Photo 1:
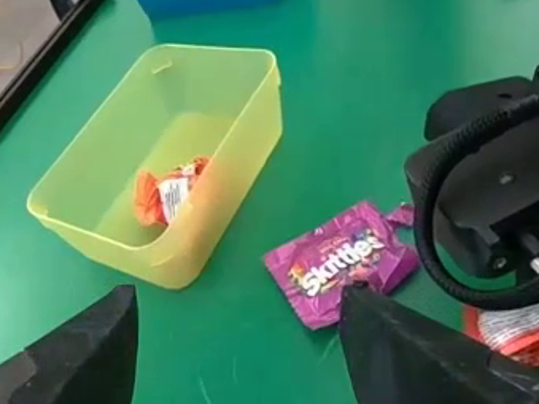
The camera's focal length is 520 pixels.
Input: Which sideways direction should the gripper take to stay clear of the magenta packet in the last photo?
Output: left
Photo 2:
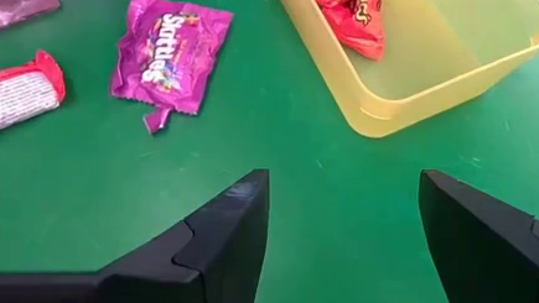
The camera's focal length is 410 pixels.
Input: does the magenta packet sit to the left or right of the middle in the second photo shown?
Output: left
